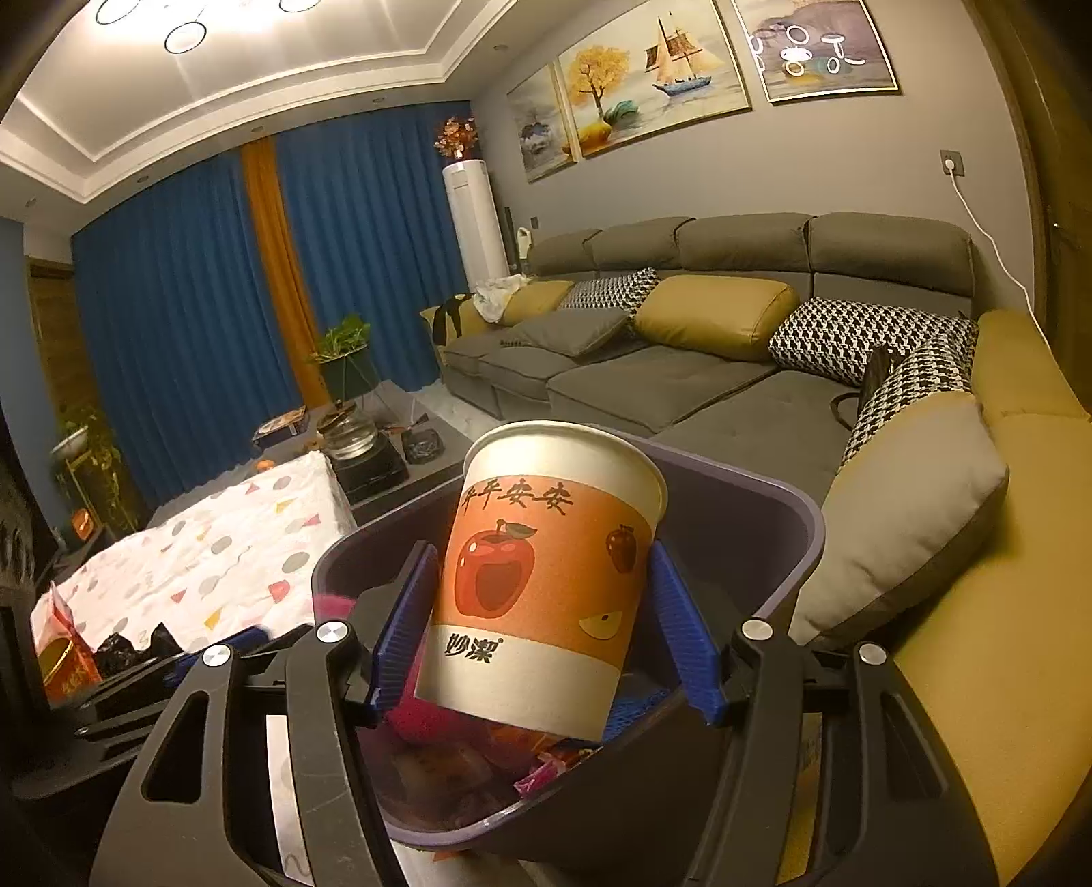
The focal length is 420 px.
Prompt: Would you mind estimating how wide the paper cup @ (563, 506) is?
a: 0.054 metres b: 0.112 metres c: 0.480 metres d: 0.231 metres
Response: a

Prompt: What is the depth value of the grey bin @ (657, 802)?
a: 0.071 metres b: 0.146 metres
Response: b

Prompt: I'm wondering how far the paper cup @ (563, 506) is from the grey bin @ (657, 802).
a: 0.171 metres b: 0.342 metres
Response: a

Prompt: Give me the depth of the paper cup @ (563, 506).
a: 0.061 metres b: 0.107 metres c: 0.035 metres
Response: b

